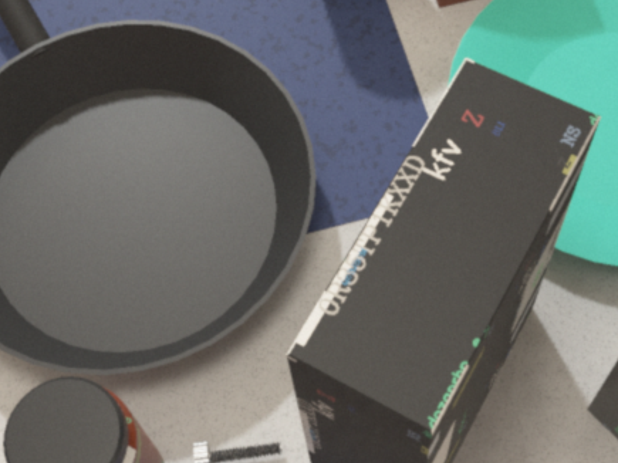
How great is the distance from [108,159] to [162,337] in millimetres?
130

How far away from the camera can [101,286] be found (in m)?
0.690

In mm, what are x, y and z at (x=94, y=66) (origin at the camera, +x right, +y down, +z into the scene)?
(-142, -110, 736)

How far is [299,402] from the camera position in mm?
490

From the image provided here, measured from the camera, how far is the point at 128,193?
28.19 inches

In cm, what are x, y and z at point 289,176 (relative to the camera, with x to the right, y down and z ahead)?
(-1.2, -3.4, 69.5)

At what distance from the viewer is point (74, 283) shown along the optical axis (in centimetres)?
69.2

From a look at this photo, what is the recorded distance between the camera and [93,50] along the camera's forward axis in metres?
0.730

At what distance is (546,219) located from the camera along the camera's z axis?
1.479 feet

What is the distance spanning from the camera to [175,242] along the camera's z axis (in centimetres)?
70.0

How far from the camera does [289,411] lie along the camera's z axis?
2.151 ft

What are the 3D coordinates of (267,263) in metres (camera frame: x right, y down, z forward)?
(-0.025, 0.019, 0.681)

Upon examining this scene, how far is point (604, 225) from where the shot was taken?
68.4 cm
